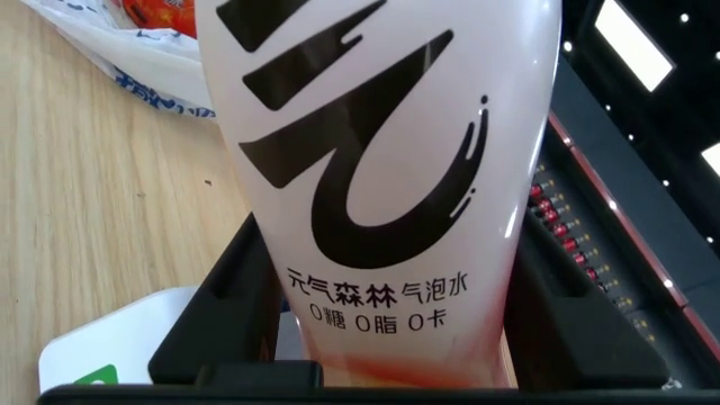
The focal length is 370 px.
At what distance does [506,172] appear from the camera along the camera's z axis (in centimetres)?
6.4

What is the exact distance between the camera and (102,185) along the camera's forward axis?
0.181m

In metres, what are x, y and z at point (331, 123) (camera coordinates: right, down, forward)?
(-0.004, -0.013, 0.058)

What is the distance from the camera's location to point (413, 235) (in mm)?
66

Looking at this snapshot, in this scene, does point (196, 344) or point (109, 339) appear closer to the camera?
point (196, 344)

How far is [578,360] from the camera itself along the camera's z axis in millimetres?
64

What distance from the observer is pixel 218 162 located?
11.14 inches

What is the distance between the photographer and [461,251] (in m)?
0.069

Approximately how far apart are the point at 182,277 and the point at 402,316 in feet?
0.525

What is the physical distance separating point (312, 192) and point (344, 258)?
0.047 feet

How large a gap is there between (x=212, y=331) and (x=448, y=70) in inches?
2.47

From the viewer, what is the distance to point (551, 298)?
0.252 ft

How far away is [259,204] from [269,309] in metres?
0.028

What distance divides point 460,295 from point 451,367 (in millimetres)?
22

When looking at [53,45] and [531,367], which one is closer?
[531,367]

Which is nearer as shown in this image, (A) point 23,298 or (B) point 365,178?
(B) point 365,178

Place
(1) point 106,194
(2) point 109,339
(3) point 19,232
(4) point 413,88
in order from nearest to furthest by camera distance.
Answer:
(4) point 413,88 < (2) point 109,339 < (3) point 19,232 < (1) point 106,194

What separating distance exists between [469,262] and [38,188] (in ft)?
0.582

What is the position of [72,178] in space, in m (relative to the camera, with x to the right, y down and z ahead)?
(-0.133, -0.011, 0.169)

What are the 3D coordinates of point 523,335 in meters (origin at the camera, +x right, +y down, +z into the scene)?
(0.038, 0.031, 0.084)

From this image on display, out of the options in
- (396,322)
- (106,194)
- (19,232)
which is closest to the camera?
(396,322)

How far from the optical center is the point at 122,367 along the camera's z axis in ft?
0.345

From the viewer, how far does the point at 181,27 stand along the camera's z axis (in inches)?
11.15
